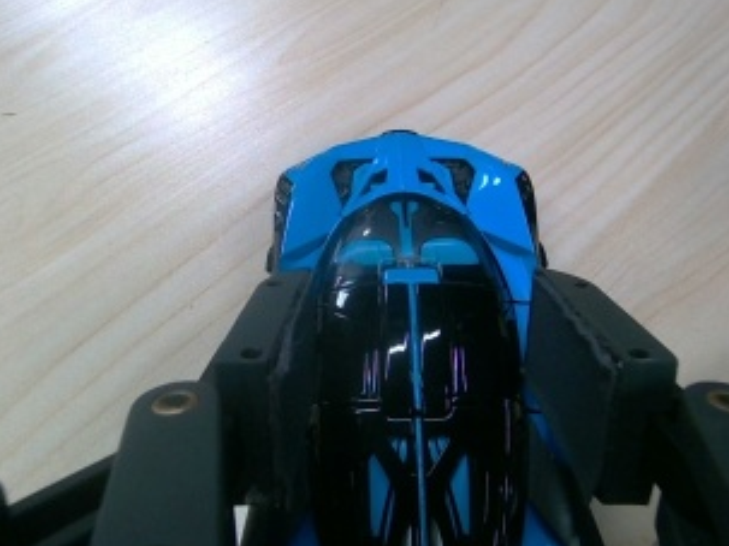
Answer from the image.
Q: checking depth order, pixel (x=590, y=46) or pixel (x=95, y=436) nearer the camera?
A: I'd say pixel (x=95, y=436).
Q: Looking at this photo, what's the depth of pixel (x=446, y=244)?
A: Roughly 111 mm from the viewpoint.
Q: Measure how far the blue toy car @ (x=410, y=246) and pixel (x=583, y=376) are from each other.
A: Best guess: 48 mm.
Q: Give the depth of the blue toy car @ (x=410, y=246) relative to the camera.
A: Close to 110 mm.
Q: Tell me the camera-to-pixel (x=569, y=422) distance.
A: It's about 77 mm away.
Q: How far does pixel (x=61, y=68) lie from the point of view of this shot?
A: About 200 mm from the camera.
